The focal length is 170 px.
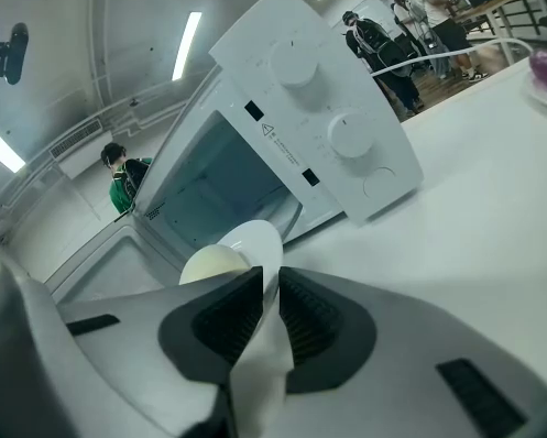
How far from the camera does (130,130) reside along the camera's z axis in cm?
217.5

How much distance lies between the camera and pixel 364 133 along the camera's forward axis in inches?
4.43

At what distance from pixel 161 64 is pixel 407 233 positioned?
148.32 inches

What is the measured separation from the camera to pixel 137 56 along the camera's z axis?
128.4cm

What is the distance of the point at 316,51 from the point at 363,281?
214 mm

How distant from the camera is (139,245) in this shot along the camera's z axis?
275 millimetres

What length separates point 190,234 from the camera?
0.389 metres

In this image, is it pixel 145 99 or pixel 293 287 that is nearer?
pixel 293 287

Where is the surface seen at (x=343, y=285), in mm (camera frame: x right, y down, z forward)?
(37, 37, 85)

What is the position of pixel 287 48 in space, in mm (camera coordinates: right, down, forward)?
(12, -126, 84)

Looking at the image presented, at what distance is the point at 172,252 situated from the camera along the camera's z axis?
322 mm

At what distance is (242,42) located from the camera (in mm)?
91

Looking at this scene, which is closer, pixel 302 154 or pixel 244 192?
pixel 302 154

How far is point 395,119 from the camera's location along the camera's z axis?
111 millimetres

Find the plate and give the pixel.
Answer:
(248, 242)

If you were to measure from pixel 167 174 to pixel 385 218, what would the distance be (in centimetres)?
31.1

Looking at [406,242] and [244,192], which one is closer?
[406,242]

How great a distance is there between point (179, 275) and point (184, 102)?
12.946ft
